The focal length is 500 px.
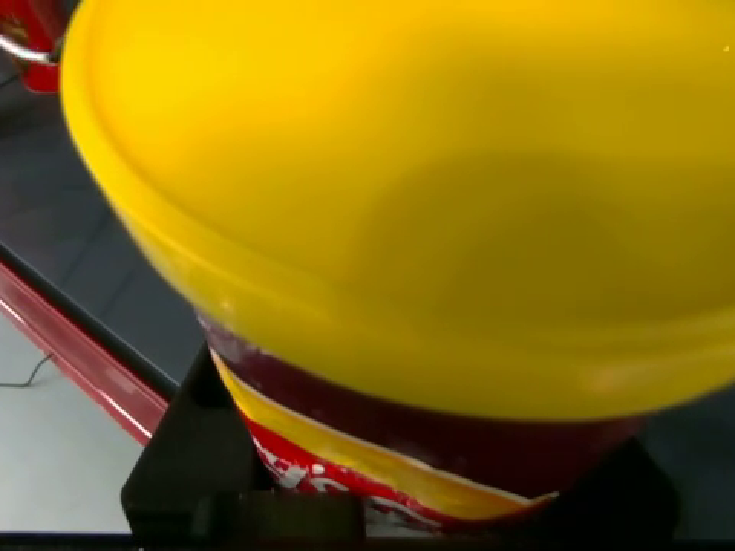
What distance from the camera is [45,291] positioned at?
0.321 m

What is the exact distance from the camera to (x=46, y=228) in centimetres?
34.2

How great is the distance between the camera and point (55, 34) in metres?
0.415

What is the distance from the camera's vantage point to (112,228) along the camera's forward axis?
13.43 inches

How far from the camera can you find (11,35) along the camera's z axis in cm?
40.4

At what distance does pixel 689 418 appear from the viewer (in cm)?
24.5

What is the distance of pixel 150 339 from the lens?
0.949ft

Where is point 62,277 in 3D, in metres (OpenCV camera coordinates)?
(-0.204, 0.002, 0.319)

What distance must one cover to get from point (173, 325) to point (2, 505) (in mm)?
1153

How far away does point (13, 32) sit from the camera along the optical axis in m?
0.401

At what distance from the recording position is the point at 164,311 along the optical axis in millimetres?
302

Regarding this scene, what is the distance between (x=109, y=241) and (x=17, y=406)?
1.155 metres

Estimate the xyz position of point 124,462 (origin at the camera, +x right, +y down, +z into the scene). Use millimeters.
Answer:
(-539, 417, 1074)

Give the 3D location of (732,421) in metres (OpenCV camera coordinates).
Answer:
(0.168, 0.068, 0.244)
